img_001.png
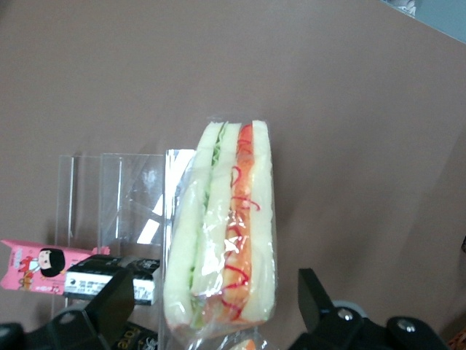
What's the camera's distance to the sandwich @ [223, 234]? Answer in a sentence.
The range from the camera to the sandwich @ [223, 234] is 142 millimetres.

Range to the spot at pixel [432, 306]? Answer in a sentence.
Seen from the camera, the spot at pixel [432, 306] lies at a depth of 367 millimetres.

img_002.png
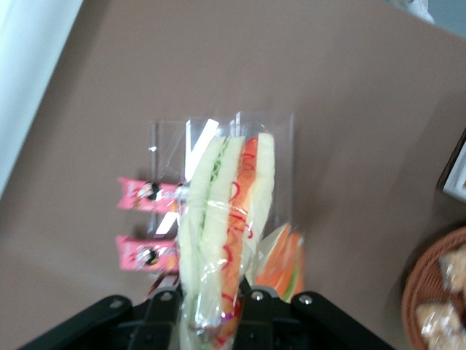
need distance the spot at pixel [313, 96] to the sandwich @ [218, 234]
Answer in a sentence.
A straight line from the spot at pixel [313, 96] to the sandwich @ [218, 234] would be 433 millimetres long.

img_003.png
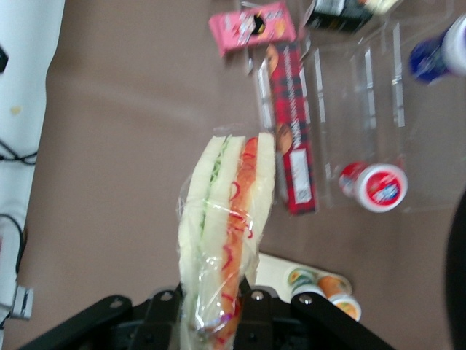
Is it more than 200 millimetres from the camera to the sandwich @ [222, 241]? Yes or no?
No

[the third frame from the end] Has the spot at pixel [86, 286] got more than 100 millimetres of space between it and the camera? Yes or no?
Yes

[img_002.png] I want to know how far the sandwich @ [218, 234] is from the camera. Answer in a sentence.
The sandwich @ [218, 234] appears at a camera distance of 140 millimetres.

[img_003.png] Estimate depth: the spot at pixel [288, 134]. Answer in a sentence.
The spot at pixel [288, 134] lies at roughly 388 millimetres from the camera.

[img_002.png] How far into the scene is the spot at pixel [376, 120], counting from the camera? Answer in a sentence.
The spot at pixel [376, 120] is at a depth of 503 millimetres.

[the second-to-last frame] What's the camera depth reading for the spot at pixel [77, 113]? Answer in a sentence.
Looking through the camera, the spot at pixel [77, 113] is about 538 millimetres away.

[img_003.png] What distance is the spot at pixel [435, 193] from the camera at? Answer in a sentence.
Measured from the camera, the spot at pixel [435, 193] is 498 millimetres away.

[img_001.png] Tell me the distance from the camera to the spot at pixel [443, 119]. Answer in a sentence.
The distance from the camera to the spot at pixel [443, 119] is 372 millimetres.

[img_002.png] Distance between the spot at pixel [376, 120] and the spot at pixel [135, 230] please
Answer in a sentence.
The straight-line distance between the spot at pixel [376, 120] and the spot at pixel [135, 230] is 495 millimetres.

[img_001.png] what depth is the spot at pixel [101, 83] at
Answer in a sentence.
The estimated depth of the spot at pixel [101, 83] from the camera is 377 millimetres.

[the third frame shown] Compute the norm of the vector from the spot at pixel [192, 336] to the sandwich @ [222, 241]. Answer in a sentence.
The direct distance between the spot at pixel [192, 336] and the sandwich @ [222, 241] works out to 43 millimetres.

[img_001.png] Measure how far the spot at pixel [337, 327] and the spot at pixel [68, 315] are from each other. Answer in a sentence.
The vector from the spot at pixel [337, 327] to the spot at pixel [68, 315] has a length of 91 millimetres.

